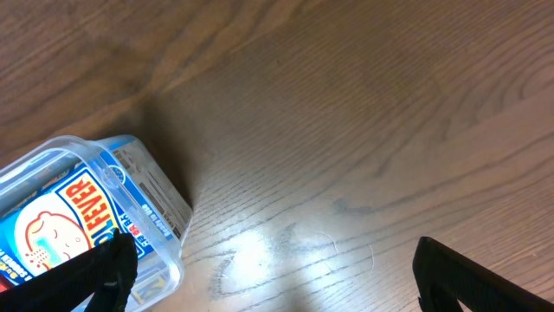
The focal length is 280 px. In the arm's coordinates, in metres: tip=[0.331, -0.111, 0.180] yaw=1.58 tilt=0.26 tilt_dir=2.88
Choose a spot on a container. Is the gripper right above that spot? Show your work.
Container: pixel (83, 187)
Spot straight below the gripper: (262, 155)
Offset right in the picture ≈ -0.147 m
Offset up in the picture ≈ -0.016 m
Picture right, in the arm's axes = (cos(yaw), sin(yaw)) = (cos(1.58), sin(1.58)) = (-0.009, 1.000)
Picture up, in the arm's axes = (-sin(yaw), cos(yaw)) = (-1.000, -0.009)
Move = offset right * picture right + offset up * picture up = -0.147 * (-0.009, 1.000) + (-0.016) * (-1.000, -0.009) = (0.017, -0.147) m
Target = tip + move = (0.331, -0.111) + (0.017, -0.147) = (0.348, -0.258) m
Length of the move = sqrt(0.017^2 + (-0.147)^2) = 0.148 m
Lined up (within 0.02 m)? 0.148 >= 0.02, so no
